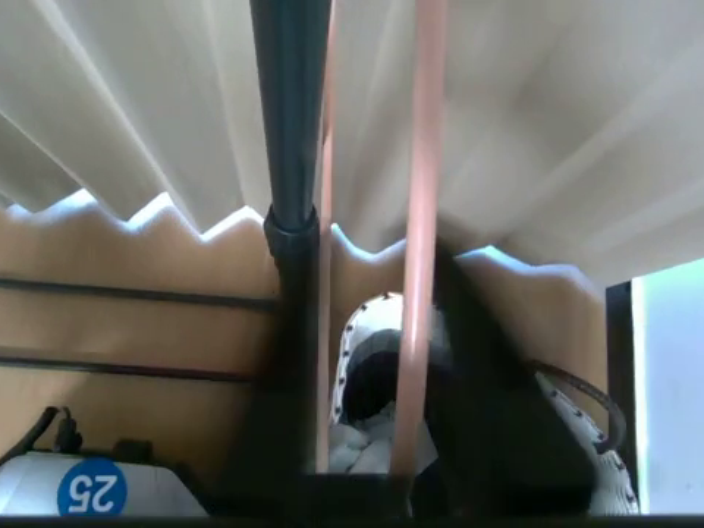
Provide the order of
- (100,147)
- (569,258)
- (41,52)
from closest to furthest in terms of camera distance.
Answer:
(41,52), (100,147), (569,258)

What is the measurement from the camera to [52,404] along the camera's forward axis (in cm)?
90.8

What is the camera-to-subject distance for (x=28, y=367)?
0.912 m

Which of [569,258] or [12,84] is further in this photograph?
[569,258]

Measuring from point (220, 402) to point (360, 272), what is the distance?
392 millimetres

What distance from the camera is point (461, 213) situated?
94.1 centimetres

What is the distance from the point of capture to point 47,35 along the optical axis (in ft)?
1.688

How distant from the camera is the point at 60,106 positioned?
61.9 cm

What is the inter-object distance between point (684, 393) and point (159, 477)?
2.959 ft

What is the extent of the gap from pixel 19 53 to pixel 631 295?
1106 millimetres

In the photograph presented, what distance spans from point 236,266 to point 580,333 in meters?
0.776

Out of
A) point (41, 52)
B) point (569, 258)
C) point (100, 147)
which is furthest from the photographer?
point (569, 258)

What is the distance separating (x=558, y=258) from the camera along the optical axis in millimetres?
1079

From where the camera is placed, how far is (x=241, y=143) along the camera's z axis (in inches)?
29.06

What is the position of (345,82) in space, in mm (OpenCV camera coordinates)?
(-8, -219, 579)

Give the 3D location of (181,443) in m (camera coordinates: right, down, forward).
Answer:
(-0.335, 0.352, 0.927)

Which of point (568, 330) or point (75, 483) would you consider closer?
point (75, 483)

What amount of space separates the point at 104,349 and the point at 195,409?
21.7 centimetres

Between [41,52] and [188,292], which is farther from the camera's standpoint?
[188,292]

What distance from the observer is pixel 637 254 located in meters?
0.921

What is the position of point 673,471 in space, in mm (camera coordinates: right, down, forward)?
(583, 377, 874)

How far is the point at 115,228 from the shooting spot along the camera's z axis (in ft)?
3.229

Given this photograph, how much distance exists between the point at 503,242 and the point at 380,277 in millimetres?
279
